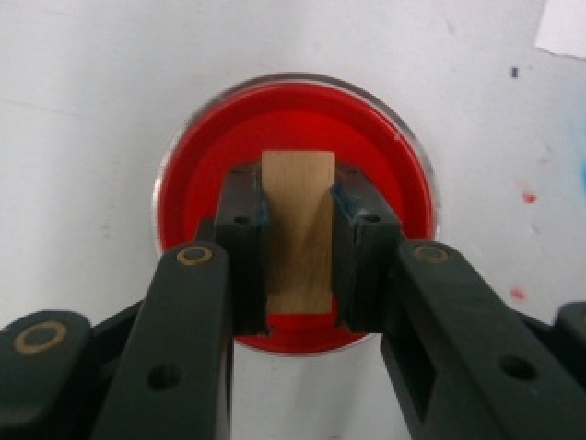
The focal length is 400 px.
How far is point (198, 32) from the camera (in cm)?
11.7
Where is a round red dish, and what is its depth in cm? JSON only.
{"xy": [292, 111], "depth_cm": 10.6}
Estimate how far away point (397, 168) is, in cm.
10.5
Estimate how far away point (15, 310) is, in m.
0.146
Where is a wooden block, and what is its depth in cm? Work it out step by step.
Pixel: (295, 170)
Edge pixels: (298, 151), (298, 312)
Size in the image = 312 - 151 = 161 px
Real size ≈ 3.9 cm
Distance = focal length × real size / size in the image = 400 × 3.9 / 161 = 9.7 cm
